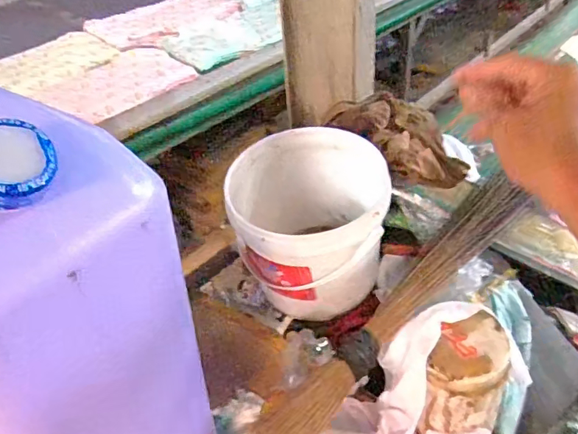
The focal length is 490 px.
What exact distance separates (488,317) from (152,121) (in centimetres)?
88.4

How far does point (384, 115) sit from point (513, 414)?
0.469 meters

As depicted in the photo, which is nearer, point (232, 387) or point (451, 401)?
point (451, 401)

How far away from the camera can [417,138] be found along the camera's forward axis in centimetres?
76.1

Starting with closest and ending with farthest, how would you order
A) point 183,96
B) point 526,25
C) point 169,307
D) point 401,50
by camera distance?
point 169,307, point 183,96, point 526,25, point 401,50

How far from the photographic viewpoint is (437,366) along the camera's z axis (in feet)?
1.428

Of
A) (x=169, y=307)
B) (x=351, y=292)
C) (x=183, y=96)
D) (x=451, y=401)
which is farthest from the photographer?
(x=183, y=96)

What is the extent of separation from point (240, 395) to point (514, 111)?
425mm

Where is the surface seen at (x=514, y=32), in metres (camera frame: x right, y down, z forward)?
(0.711, -0.583, 1.501)

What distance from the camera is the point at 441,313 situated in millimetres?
468

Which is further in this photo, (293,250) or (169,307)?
(293,250)

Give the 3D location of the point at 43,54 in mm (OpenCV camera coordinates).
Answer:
(-697, -462, 1414)

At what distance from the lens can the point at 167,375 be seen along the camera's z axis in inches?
14.15

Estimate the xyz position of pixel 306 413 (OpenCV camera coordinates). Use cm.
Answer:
(1.6, 18.6, 45.9)

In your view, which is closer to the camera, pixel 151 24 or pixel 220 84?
pixel 220 84

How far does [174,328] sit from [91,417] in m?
0.075

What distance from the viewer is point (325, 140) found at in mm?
661

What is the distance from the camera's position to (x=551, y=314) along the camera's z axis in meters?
0.632

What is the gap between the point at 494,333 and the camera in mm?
452

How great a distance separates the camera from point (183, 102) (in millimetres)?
1178

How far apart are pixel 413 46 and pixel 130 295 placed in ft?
6.780

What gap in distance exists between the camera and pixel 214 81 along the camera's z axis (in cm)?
124.5

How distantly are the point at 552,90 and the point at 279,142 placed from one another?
0.378m
